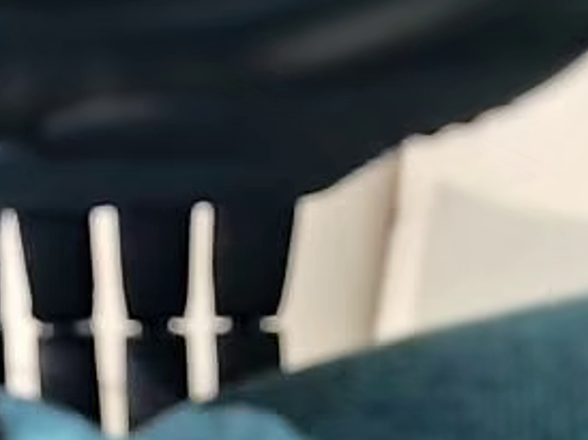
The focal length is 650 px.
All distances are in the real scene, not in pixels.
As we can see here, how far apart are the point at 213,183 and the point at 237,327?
0.075 meters

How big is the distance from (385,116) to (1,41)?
3.3cm

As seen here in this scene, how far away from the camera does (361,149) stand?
66mm

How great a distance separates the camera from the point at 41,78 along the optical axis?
48 millimetres

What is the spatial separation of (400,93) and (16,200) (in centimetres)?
3.6

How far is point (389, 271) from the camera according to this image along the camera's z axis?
56.1 centimetres

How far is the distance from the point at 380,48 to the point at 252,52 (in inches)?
0.40

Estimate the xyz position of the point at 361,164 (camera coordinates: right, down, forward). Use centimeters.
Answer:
(0.6, -0.5, 6.8)

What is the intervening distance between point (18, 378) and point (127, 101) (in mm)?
100

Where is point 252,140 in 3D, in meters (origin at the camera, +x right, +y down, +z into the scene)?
(-0.004, -0.007, 0.060)

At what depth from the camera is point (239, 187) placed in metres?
0.066

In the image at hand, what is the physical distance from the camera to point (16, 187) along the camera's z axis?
0.058 metres

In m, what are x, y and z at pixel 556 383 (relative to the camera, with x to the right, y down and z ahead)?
(0.037, 0.024, 0.102)

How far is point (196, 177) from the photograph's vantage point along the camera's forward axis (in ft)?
0.207

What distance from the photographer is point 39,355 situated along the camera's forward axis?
126 millimetres

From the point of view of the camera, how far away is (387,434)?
9.7 centimetres

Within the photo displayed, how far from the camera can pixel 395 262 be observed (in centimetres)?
56.3

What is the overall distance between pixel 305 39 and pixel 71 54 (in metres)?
0.017
